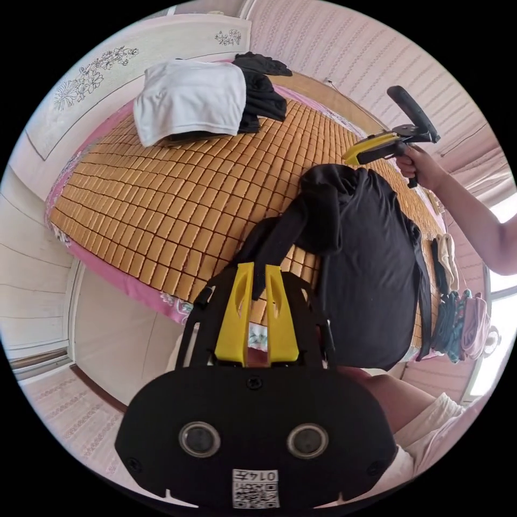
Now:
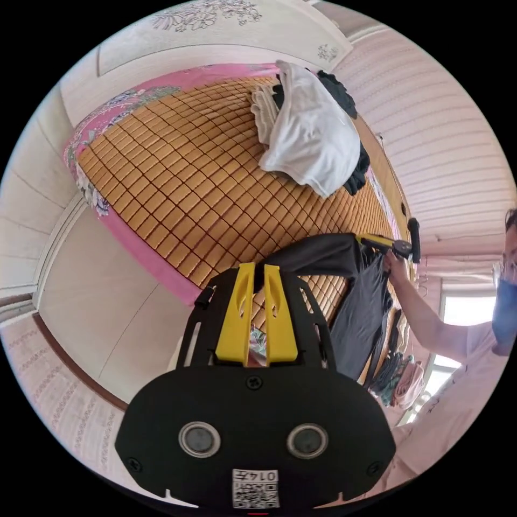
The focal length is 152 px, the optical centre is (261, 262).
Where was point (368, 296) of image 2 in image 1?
[377, 228]
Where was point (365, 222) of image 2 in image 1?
[329, 145]
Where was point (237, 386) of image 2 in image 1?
on the gripper
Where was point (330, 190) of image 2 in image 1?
[230, 122]
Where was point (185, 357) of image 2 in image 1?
on the gripper
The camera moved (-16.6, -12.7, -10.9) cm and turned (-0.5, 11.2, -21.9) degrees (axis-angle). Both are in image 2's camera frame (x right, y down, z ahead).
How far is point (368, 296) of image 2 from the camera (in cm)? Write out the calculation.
Same point in image 1: (377, 228)
Lens distortion: too large to triangulate
Depth by eye ≈ 53.0 cm
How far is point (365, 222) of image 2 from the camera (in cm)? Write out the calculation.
Same point in image 1: (329, 145)
Lens distortion: too large to triangulate
Depth by eye ≈ 55.1 cm
